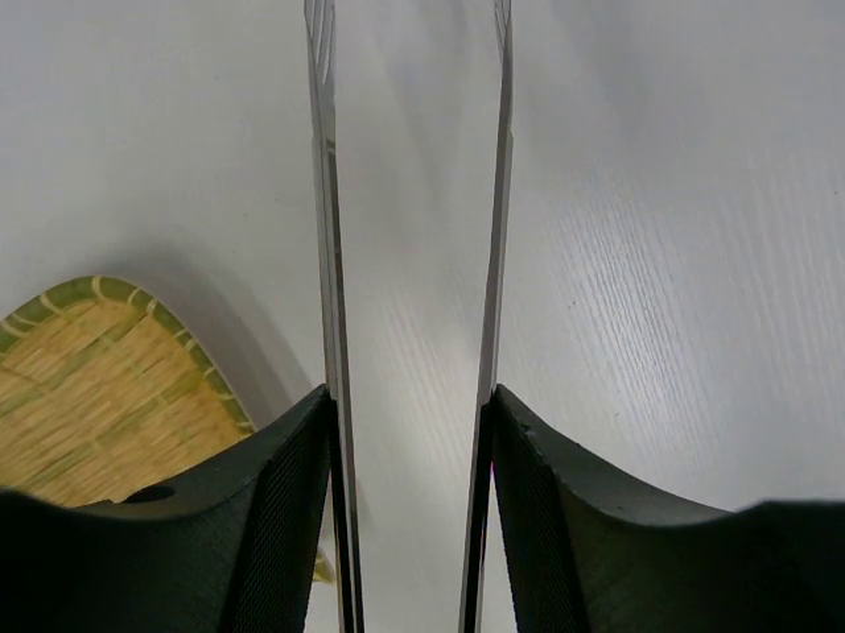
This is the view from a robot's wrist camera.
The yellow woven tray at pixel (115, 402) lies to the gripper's left.
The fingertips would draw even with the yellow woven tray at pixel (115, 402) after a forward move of 7.2 cm.
